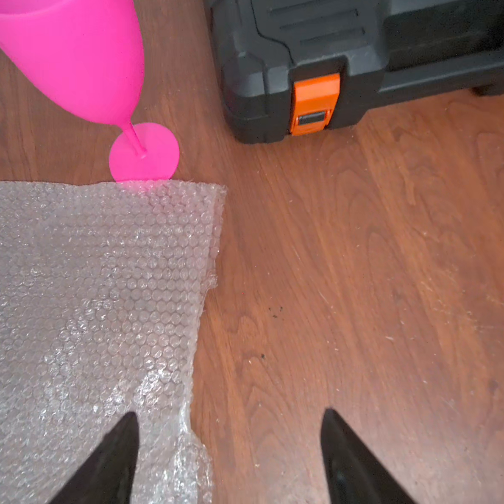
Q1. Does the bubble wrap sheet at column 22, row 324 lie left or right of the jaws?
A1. left

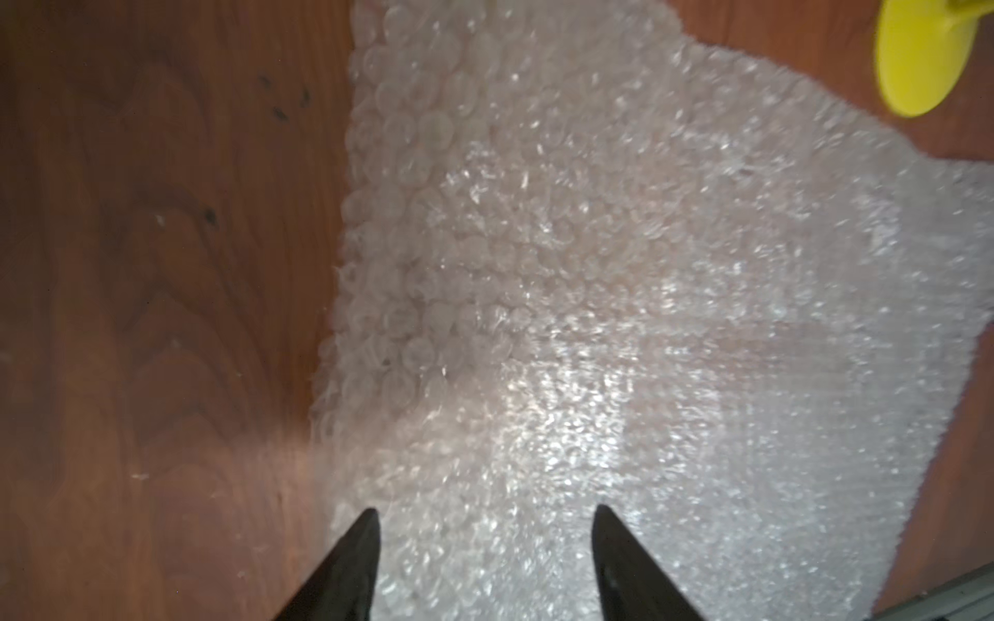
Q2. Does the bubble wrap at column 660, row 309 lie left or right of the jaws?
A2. right

